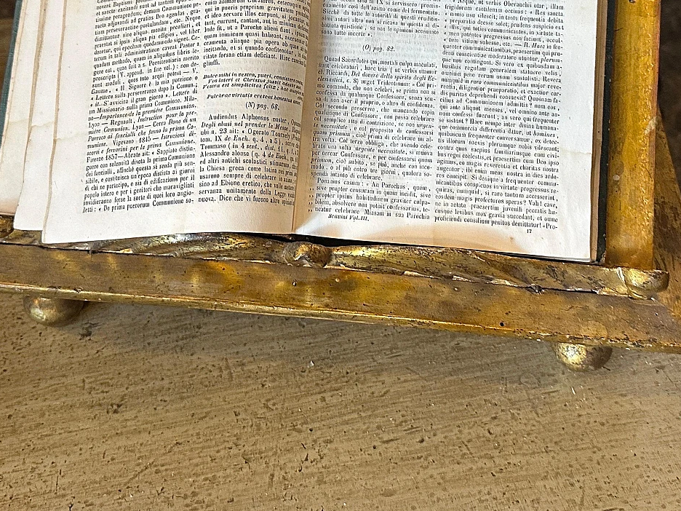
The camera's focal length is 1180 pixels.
The ball foot of stand at (52, 310) is at a depth of 25.2 in.
The yellowed paper page at (456, 30) sits 22.8 in from the camera.
The distance from the camera to the gilded wood book stand at (411, 277) comes out to 22.5 in.
The straight-line distance between the gilded wood book stand at (411, 277) and the ball foot of stand at (52, 310) is 8.0 in.
